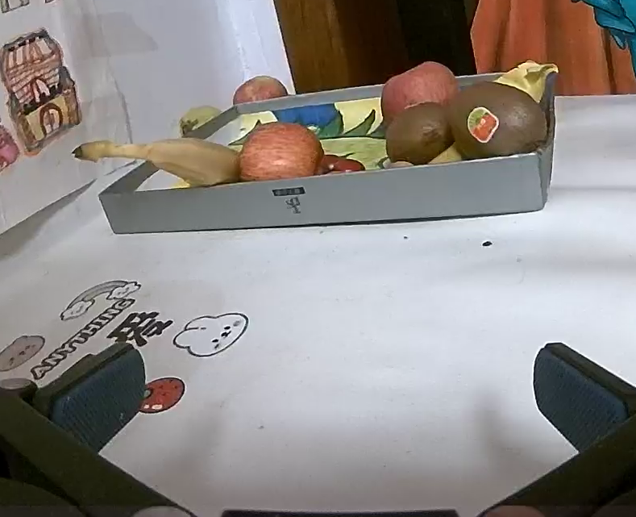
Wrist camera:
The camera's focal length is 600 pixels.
**Question:** Which one is closer to the lens, the shallow grey cardboard tray located at (332, 203) or the yellowish-green fruit located at (197, 118), in this image?
**Answer:** the shallow grey cardboard tray

**Question:** Not the pixel distance, the real one: how far is the yellowish-green fruit located at (197, 118) from the red apple located at (259, 89)? Measure in centimetres.
**Answer:** 8.7 centimeters

**Question:** Give me the depth of the red apple located at (259, 89). Measure in centimetres.
**Answer:** 68.1 centimeters

**Question:** Measure the shallow grey cardboard tray located at (332, 203) to the yellow scrap located at (445, 155), straight line. Measure in centimetres.
**Answer:** 8.1 centimeters

